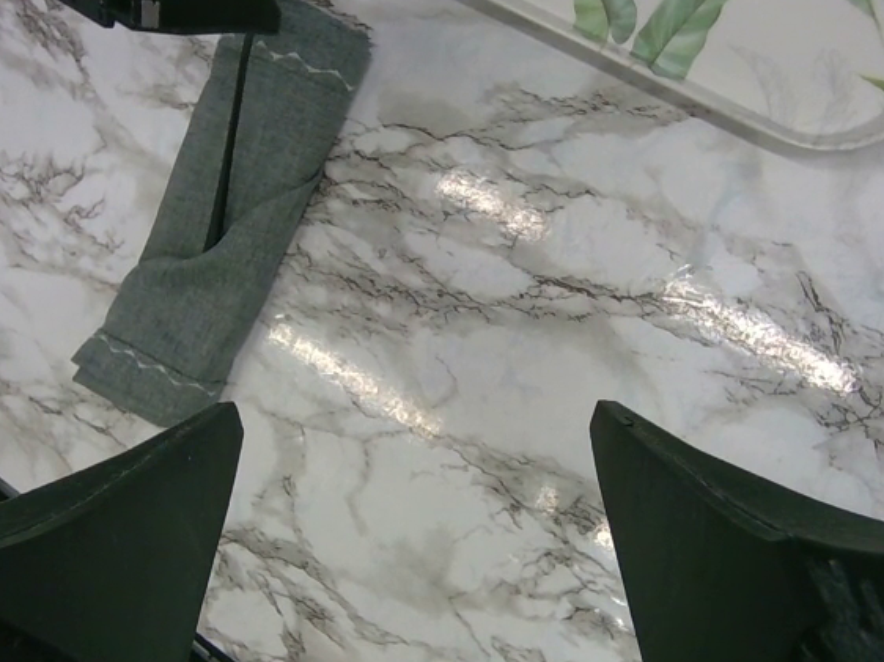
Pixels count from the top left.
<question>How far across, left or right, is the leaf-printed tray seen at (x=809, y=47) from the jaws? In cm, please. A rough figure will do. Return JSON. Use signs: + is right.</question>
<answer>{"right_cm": 18}</answer>
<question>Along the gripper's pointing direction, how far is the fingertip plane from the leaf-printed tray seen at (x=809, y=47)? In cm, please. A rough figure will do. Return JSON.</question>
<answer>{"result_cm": 20}</answer>
